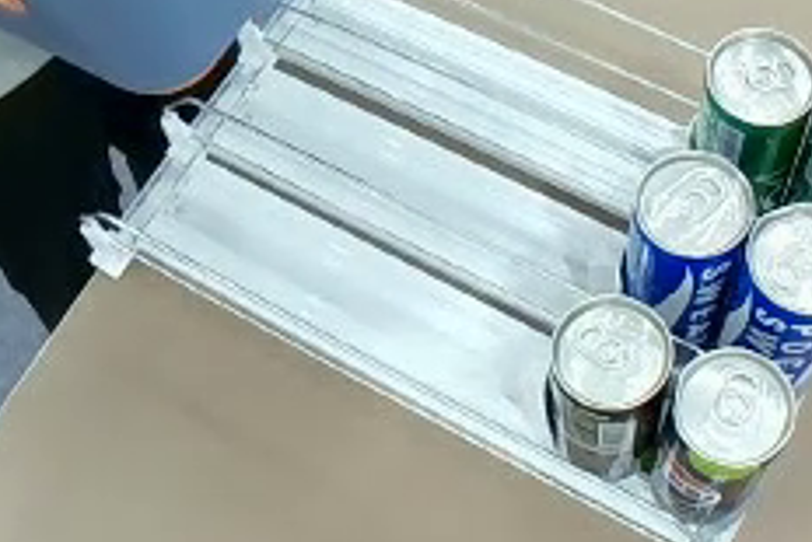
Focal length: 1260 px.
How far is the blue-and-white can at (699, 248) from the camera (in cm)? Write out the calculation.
True span ≈ 5.0 cm
Opposite edges: (631, 227), (741, 262)
Span in the image = √((741 − 631)² + (262 − 227)²) = 115 px
Distance = focal length × true span ÷ span in the image = 1260 × 5.0 ÷ 115 = 54.8 cm
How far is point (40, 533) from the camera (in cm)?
64.3
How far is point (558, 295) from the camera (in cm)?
66.1
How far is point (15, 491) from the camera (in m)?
0.65
